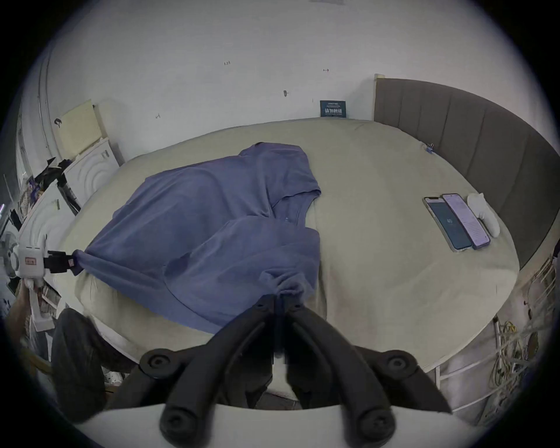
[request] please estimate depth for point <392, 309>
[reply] roughly 0.156 m
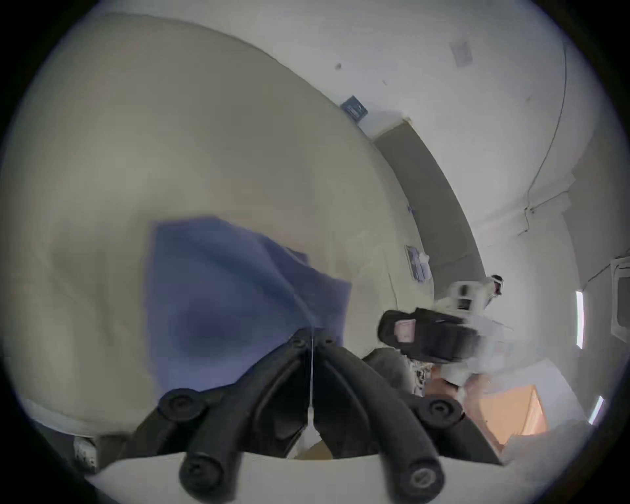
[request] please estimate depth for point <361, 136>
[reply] roughly 0.891 m
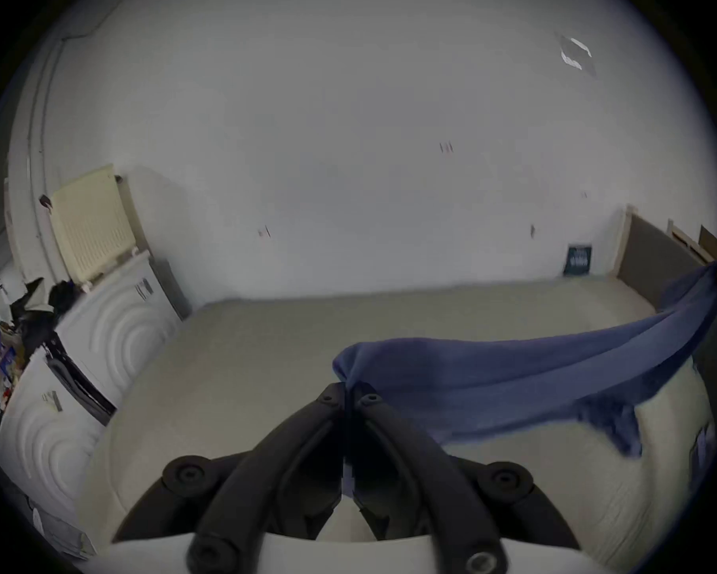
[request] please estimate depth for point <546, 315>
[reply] roughly 0.522 m
